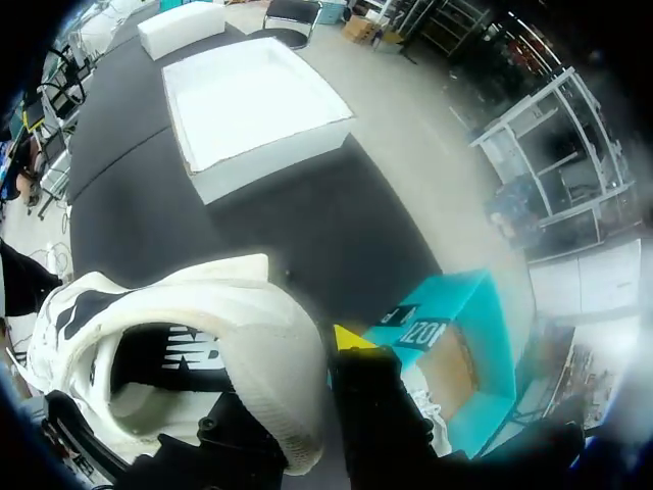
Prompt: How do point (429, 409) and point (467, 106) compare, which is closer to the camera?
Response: point (429, 409)

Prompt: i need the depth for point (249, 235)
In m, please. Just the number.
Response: 0.342

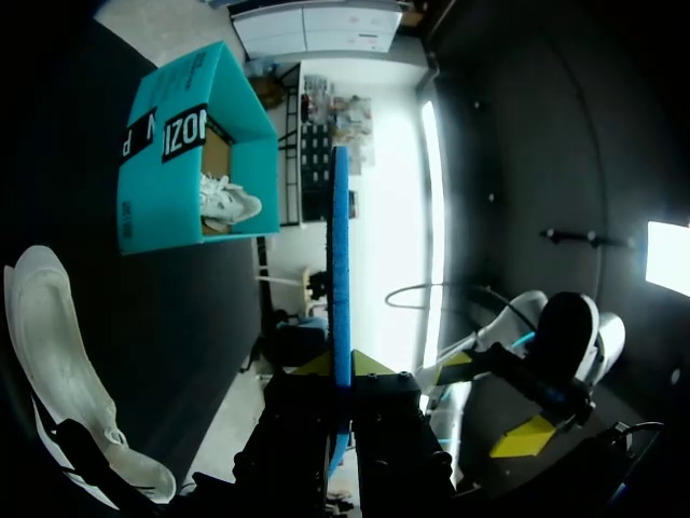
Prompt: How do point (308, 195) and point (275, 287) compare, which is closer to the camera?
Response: point (308, 195)

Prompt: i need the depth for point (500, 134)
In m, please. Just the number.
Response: 2.146

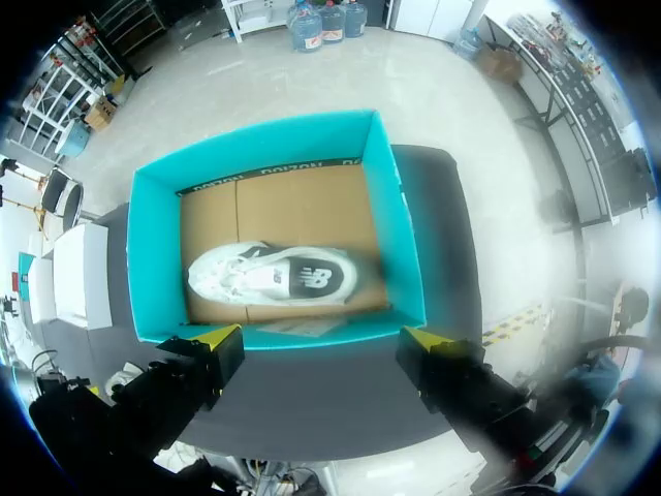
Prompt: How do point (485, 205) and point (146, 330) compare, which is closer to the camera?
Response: point (146, 330)

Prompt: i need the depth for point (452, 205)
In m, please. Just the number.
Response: 0.387

